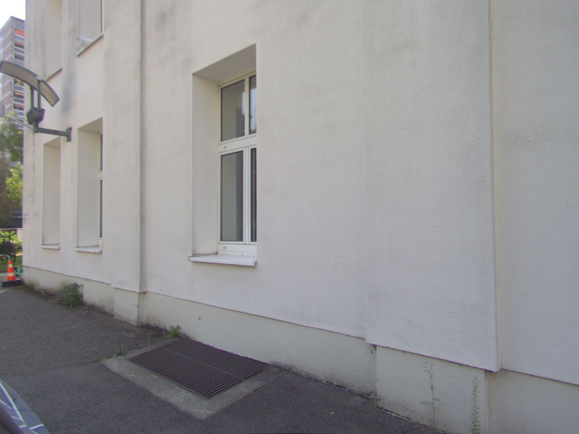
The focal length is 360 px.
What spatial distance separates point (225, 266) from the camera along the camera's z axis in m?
4.65

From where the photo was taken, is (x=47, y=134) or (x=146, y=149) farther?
(x=47, y=134)

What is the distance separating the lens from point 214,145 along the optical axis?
4709 millimetres

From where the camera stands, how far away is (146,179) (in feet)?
16.9

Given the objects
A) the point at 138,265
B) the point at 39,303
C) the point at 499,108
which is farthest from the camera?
the point at 39,303

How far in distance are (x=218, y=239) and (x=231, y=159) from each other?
1021 millimetres

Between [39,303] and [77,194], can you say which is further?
[39,303]

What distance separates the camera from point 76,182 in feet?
22.8

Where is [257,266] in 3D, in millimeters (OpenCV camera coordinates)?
(-368, 559, 4182)

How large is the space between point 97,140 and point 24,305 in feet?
12.0

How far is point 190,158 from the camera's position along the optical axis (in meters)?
4.46

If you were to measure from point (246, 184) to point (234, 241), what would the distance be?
97 centimetres

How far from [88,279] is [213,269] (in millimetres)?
3096

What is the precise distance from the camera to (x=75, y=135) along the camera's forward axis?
6.93 m

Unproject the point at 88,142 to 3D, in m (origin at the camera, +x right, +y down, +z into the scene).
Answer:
(-3.93, -1.41, 7.11)

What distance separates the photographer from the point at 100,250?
6.02 metres

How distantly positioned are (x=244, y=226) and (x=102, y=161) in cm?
329

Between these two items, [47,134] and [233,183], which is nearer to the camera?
[233,183]

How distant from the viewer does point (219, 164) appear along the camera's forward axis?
474cm

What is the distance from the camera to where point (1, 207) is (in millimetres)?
48874

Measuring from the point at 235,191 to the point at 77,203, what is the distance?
376 centimetres

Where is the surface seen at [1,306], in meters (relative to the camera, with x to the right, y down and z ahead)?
(-5.79, 1.76, 7.34)

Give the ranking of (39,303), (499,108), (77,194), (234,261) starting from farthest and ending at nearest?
(39,303) > (77,194) > (234,261) > (499,108)
